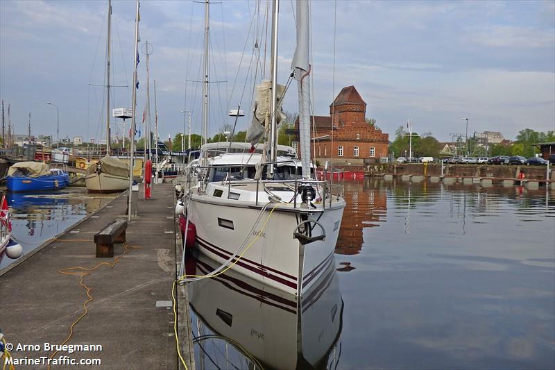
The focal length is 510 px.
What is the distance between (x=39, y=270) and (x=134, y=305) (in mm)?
3534

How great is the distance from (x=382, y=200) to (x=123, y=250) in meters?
28.2

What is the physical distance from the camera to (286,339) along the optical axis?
934 cm

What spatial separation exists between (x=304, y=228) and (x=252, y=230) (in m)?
1.57

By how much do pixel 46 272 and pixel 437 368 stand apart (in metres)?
8.06

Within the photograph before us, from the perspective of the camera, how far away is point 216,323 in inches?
394

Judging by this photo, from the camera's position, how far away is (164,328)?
7.72 metres

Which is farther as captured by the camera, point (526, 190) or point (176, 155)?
point (176, 155)

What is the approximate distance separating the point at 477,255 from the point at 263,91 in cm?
891

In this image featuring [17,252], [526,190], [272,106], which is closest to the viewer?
[17,252]

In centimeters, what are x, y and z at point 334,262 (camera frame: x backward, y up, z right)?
(-1525, -233, 169)

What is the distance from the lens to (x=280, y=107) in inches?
566

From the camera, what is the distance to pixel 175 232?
671 inches

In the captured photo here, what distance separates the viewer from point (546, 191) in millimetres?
51656

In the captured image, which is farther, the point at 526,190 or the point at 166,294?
the point at 526,190

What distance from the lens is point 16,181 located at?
4144 cm

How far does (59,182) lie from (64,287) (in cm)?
3930

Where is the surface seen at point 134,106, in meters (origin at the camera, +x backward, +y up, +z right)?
(-18.28, 2.82, -5.15)

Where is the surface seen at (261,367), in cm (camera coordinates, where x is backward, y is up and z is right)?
(-817, -293, -26)

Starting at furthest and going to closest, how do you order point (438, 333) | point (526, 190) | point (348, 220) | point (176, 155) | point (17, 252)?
point (176, 155), point (526, 190), point (348, 220), point (17, 252), point (438, 333)

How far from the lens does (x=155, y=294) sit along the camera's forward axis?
949 cm

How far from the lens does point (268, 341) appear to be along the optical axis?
919 centimetres

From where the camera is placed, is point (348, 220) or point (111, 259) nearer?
point (111, 259)
